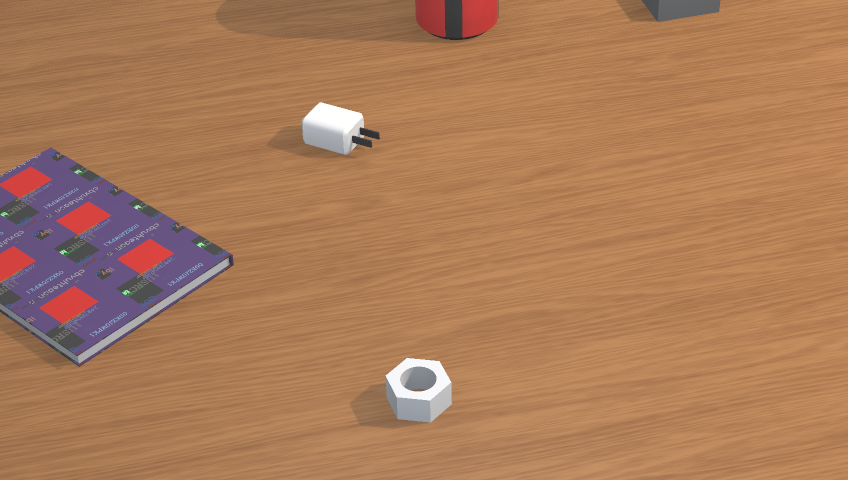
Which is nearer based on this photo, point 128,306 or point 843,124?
point 128,306

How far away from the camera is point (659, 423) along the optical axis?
1.102m

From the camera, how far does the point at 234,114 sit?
4.595ft

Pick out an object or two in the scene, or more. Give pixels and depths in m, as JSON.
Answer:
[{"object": "book", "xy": [90, 257], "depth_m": 1.237}, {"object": "nut", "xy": [421, 400], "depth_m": 1.096}]

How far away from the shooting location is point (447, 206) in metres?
1.293

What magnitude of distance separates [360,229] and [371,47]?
0.261 m

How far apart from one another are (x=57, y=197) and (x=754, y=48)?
611 mm

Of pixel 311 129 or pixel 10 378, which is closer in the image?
pixel 10 378

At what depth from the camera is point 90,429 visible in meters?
1.111

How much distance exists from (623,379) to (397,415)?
157mm

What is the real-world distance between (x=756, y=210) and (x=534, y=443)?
0.305m

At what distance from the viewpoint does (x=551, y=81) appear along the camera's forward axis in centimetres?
142.8

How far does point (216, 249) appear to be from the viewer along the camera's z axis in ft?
4.071

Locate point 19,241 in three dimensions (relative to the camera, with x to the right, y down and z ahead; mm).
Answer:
(-303, 1, 1254)

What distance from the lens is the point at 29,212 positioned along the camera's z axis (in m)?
1.282

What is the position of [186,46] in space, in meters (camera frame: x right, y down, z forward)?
(-0.211, -0.172, 1.487)

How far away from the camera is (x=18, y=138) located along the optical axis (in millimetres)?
1381

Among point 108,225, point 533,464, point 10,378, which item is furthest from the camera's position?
point 108,225
